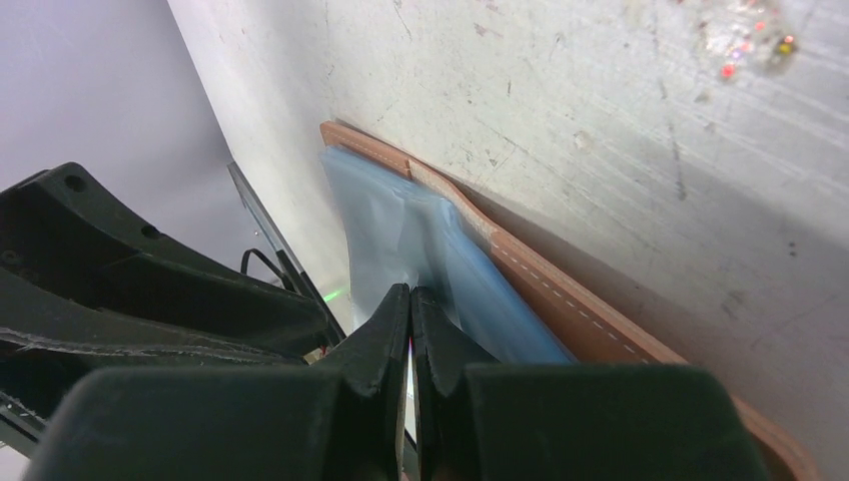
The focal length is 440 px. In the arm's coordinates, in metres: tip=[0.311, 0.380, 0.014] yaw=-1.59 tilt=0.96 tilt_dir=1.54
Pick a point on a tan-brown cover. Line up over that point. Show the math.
Tan-brown cover: pixel (600, 335)
Spot straight below the gripper: (432, 281)
Offset right in the image ≈ 0.057 m
Offset up in the image ≈ 0.053 m (as if seen from straight overhead; perspective puts the point's pixel below the landing spot)
Image right, in the arm's axes = (cos(yaw), sin(yaw)) = (cos(-1.59), sin(-1.59)) = (-0.019, -1.000)
Image up, in the arm's axes = (-sin(yaw), cos(yaw)) = (1.000, -0.019)
Move = offset right × image right + offset up × image up = 0.057 × (-0.019, -1.000) + 0.053 × (1.000, -0.019) = (0.052, -0.058) m
New position = tip + move = (0.311, 0.380) + (0.052, -0.058) = (0.363, 0.322) m
Length of the move = √(0.052² + (-0.058)²) = 0.078 m
Lined up to begin with (within 0.02 m)? 0.078 ≥ 0.02, so no
